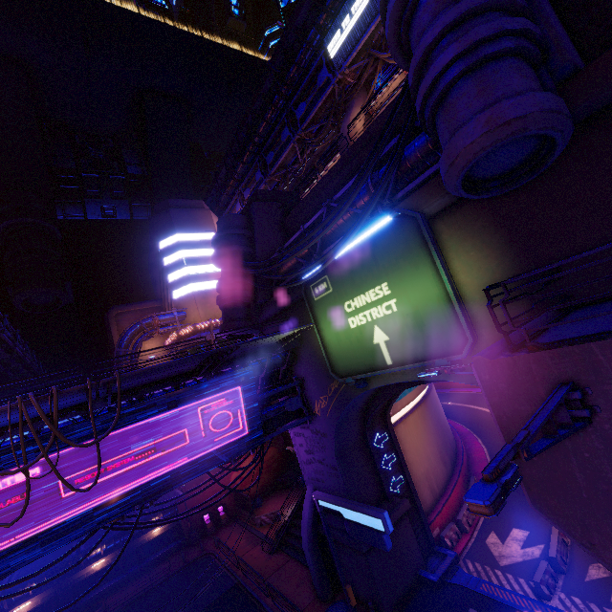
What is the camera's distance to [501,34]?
6586mm

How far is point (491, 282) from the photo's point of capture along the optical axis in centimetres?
995

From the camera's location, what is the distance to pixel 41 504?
36.2 feet

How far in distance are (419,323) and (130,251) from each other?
236 feet

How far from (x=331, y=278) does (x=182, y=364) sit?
7.66 metres

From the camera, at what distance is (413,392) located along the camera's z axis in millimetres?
24312

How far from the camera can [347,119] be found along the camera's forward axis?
31.3 m

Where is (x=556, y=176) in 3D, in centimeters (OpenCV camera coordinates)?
(674, -349, 824)

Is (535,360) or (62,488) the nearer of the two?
(535,360)

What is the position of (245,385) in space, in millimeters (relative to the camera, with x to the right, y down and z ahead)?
(-3181, 4183, 16031)

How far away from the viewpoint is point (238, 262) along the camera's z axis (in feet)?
66.4

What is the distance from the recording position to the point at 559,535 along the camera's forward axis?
17.1 m

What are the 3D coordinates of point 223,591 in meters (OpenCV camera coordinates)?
(-6.24, 21.54, 23.09)

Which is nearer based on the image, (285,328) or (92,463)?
(92,463)

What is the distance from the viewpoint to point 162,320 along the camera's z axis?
130 ft

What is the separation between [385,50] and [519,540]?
4037cm

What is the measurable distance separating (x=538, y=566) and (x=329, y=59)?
43244mm

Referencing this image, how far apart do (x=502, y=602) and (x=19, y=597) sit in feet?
117

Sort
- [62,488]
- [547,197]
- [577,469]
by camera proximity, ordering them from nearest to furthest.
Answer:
1. [577,469]
2. [547,197]
3. [62,488]

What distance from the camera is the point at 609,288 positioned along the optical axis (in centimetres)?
781

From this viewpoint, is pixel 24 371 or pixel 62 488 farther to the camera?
pixel 24 371

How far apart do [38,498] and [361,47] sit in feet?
129

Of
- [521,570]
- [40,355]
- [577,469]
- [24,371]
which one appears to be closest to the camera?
[577,469]
